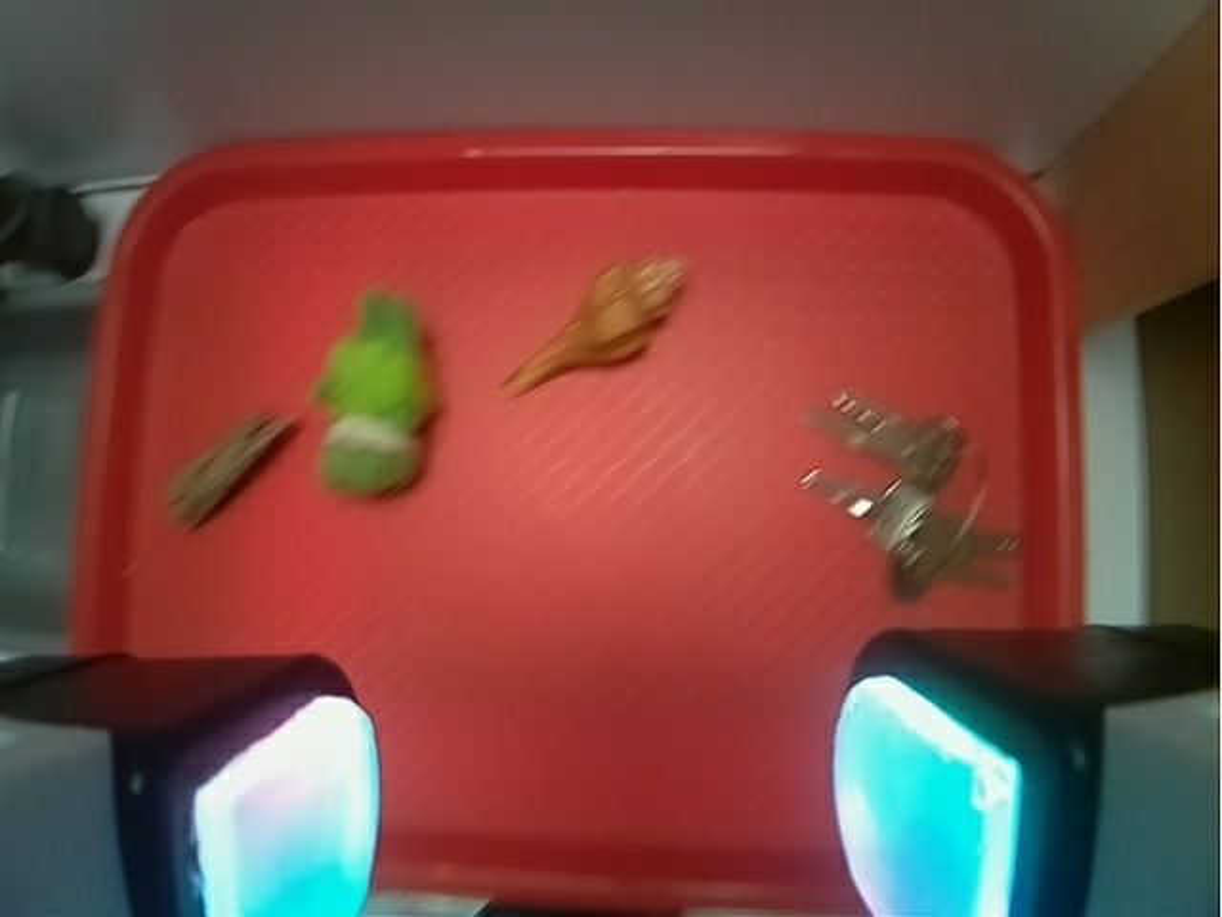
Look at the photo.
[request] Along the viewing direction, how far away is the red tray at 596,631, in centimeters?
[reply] 25.1 centimeters
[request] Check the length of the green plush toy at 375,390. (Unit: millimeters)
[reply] 77 millimeters
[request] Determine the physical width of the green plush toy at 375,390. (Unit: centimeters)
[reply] 4.5 centimeters
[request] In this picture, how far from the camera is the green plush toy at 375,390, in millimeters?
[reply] 239 millimeters
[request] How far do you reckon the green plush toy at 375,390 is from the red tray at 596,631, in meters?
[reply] 0.128 meters
